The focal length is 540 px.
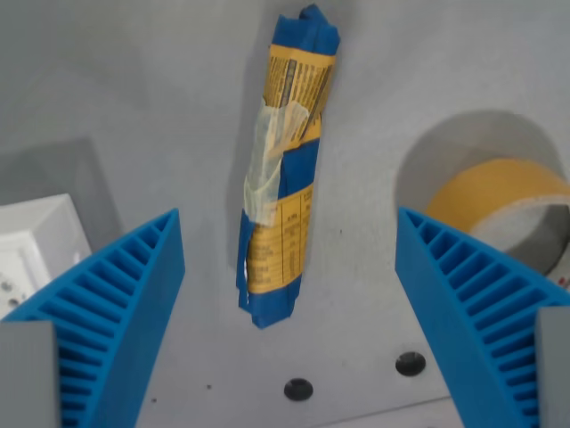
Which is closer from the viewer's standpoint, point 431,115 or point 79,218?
point 431,115

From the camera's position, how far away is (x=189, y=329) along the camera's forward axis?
31.9 cm

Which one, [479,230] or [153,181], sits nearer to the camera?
[479,230]

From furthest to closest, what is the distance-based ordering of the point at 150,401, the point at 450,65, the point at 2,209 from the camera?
the point at 150,401 > the point at 2,209 > the point at 450,65

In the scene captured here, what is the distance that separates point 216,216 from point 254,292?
0.049 m

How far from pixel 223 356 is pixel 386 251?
0.117 metres

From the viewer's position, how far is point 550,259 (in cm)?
30.1

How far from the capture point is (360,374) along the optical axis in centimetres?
33.2

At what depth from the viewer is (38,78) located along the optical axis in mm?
262

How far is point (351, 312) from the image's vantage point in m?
0.314

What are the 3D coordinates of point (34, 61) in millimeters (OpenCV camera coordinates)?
(-121, -76, 259)

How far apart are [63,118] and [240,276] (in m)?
0.118

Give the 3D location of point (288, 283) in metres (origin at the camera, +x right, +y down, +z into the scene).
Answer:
(0.000, 0.033, 0.276)

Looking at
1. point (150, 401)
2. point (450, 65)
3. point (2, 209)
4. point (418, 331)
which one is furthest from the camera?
point (150, 401)

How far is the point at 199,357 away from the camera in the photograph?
327mm

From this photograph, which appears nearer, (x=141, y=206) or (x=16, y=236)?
(x=16, y=236)

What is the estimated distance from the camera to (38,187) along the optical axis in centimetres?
28.4

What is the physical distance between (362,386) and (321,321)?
0.054 meters

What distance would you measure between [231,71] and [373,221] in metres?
0.108

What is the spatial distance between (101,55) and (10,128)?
61 millimetres

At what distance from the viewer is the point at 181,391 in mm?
337

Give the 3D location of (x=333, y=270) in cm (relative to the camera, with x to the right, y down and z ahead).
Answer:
(2.6, 2.9, 30.3)

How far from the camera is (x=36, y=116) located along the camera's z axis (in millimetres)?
270
